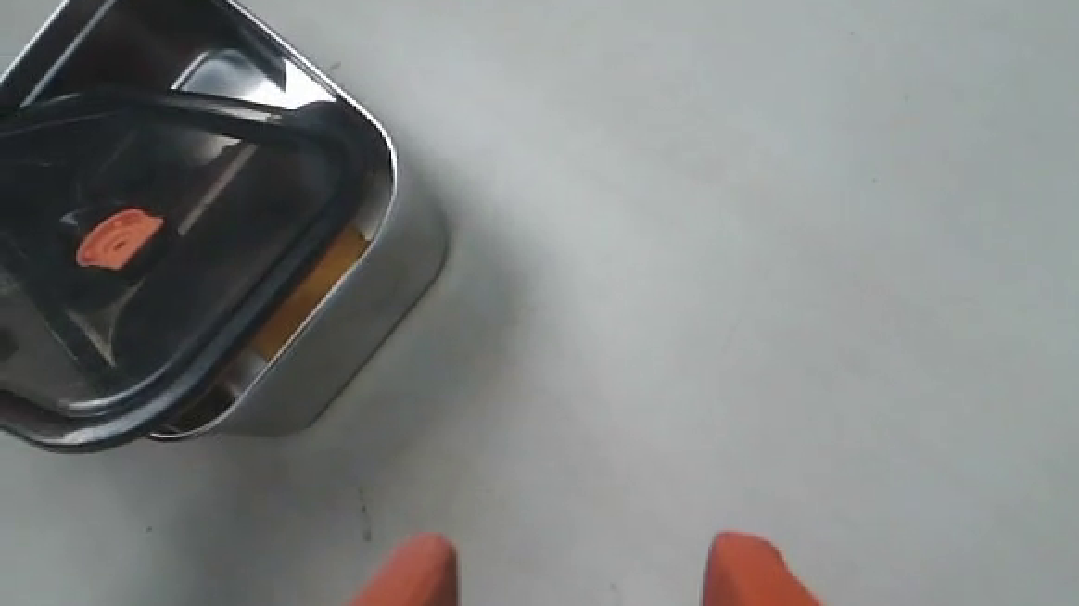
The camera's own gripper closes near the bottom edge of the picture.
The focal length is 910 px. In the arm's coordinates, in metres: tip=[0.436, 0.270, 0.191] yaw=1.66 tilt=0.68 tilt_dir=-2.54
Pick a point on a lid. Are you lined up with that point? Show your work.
Lid: at (132, 267)
Going straight down, the gripper lands at: (805, 585)
Gap right in the picture ≈ -0.237 m
Gap up in the picture ≈ 0.114 m
Picture right, in the arm's axes = (cos(yaw), sin(yaw)) = (cos(1.66), sin(1.66)) = (-0.089, 0.996)
Picture up, in the arm's axes = (-sin(yaw), cos(yaw)) = (-0.996, -0.089)
Move = gap right * picture right + gap up * picture up = -0.237 * (-0.089, 0.996) + 0.114 * (-0.996, -0.089) = (-0.092, -0.246) m
Target = tip + move = (0.436, 0.270) + (-0.092, -0.246) = (0.344, 0.024) m
Distance to move = sqrt((-0.092)^2 + (-0.246)^2) = 0.263 m
Lined up (within 0.02 m)? 0.263 >= 0.02, so no
